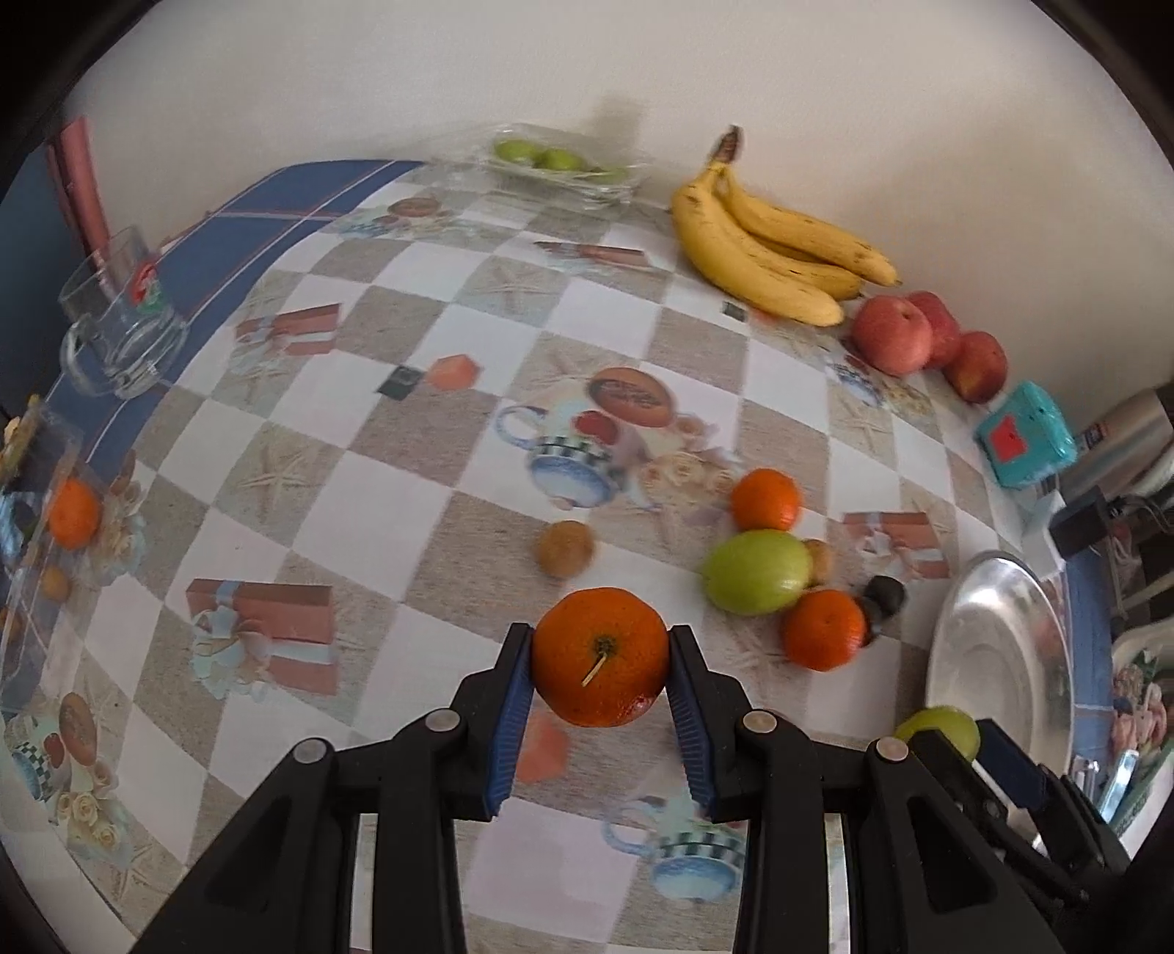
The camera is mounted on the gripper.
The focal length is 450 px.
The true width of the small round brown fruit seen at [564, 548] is twenty-three millimetres.
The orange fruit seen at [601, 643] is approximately thirty-two millimetres in width.
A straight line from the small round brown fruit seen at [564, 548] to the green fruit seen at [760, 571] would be eighty-three millimetres long.
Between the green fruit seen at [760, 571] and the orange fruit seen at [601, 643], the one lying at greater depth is the green fruit.
